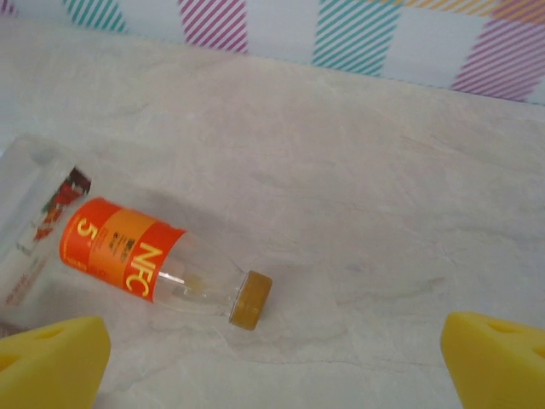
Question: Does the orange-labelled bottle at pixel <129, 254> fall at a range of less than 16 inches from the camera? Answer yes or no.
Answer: yes

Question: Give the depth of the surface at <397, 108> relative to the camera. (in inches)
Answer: 15.0 inches

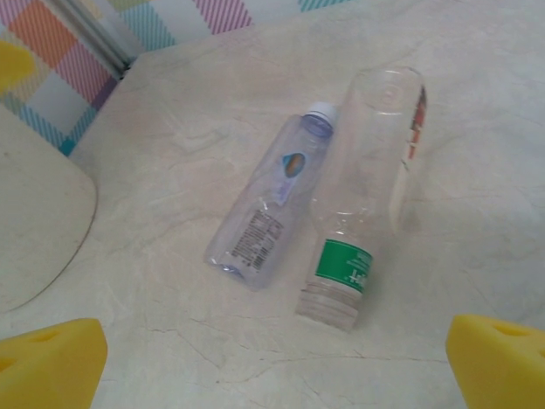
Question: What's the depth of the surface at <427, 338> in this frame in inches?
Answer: 8.8 inches

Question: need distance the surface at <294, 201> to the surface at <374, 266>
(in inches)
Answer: 3.2 inches

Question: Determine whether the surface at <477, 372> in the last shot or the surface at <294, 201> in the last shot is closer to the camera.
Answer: the surface at <477, 372> in the last shot

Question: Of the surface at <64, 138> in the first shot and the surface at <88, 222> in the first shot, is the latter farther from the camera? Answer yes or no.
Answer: no

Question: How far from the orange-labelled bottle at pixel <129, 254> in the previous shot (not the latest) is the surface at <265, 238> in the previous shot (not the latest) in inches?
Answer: 4.6 inches

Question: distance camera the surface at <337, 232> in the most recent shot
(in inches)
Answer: 9.3 inches

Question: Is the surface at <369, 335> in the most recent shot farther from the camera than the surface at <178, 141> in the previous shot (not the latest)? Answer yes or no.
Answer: no

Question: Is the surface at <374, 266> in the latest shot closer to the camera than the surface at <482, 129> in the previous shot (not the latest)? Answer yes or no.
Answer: yes

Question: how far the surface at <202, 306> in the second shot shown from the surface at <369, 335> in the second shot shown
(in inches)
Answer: 5.8 inches

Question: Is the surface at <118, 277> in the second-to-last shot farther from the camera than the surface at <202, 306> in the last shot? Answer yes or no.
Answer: no

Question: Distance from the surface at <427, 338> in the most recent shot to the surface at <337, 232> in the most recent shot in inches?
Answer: 3.5 inches

